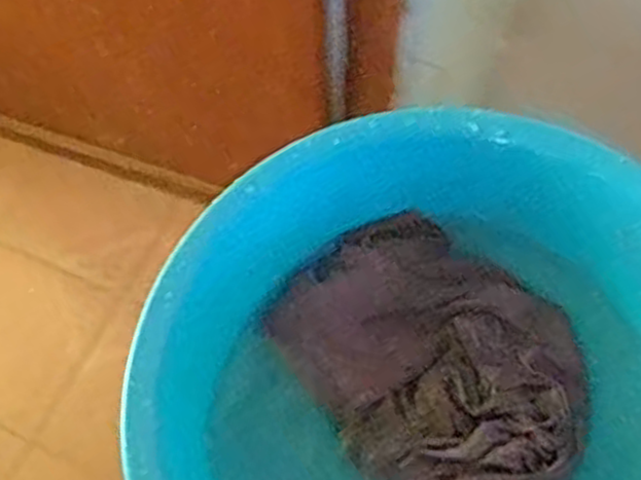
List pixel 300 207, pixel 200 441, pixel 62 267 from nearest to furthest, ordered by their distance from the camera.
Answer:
pixel 200 441 → pixel 300 207 → pixel 62 267

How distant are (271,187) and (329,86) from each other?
2.303ft

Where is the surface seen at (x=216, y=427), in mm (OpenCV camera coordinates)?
(-55, 100, 426)

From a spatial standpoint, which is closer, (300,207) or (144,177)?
(300,207)

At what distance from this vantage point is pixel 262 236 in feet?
1.51

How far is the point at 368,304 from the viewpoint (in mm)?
482

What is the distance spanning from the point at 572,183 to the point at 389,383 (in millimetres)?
160

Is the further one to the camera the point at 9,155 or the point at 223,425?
the point at 9,155

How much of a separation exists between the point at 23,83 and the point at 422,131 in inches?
47.70

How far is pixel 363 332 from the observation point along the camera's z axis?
1.575 feet

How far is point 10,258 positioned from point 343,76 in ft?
2.84

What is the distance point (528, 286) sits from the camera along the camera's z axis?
0.49 metres

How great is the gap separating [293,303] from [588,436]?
0.19m

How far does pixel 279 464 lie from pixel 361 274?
0.12 metres

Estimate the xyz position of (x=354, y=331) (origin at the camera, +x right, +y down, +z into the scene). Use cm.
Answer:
(2.1, 5.6, 48.0)

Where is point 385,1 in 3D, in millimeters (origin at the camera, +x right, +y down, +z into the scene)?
(81, -296, 965)

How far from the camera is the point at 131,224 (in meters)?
1.60

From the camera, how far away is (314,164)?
0.46m

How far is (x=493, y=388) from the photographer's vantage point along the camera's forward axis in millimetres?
468

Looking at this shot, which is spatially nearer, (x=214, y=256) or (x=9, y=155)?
(x=214, y=256)

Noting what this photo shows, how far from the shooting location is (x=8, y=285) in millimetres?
1573

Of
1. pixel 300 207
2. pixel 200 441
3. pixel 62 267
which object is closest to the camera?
pixel 200 441

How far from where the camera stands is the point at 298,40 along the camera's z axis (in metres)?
1.10
